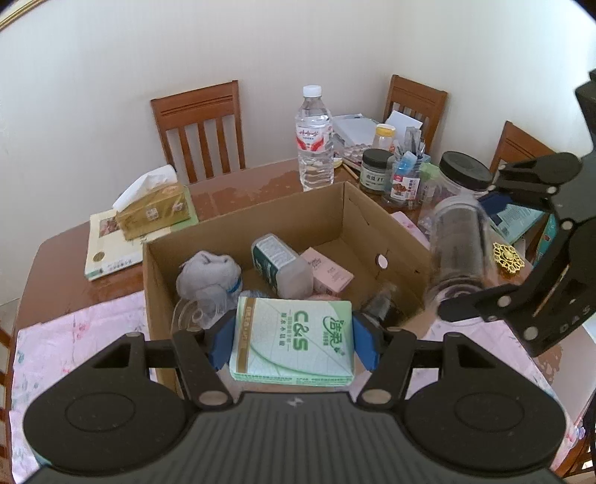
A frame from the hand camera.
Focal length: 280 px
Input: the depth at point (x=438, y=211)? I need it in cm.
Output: ~19.5 centimeters.
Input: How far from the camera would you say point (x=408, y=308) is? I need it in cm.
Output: ~33.8 centimeters.
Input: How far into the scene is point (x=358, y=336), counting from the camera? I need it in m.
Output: ~0.128 meters.
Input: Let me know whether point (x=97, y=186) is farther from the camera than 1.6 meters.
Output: No.
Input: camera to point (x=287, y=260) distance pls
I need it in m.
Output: ~0.334 meters.
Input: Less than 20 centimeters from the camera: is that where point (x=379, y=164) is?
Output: No.
